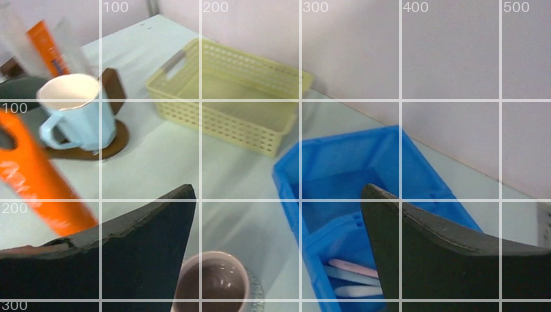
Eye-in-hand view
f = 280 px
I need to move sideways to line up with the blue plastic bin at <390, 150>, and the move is 211mm to the right.
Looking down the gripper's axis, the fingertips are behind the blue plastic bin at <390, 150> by 262mm.
